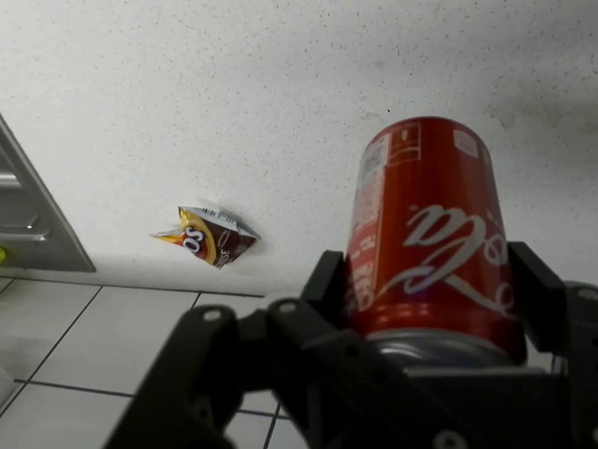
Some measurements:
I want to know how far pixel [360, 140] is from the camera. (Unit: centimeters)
54.2 centimeters
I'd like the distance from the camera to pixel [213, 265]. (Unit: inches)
27.7 inches
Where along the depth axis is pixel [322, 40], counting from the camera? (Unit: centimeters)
48.1 centimeters
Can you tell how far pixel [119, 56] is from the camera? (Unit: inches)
22.2 inches
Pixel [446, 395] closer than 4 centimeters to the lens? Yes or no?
no
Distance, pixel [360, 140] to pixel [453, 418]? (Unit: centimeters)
48.9 centimeters
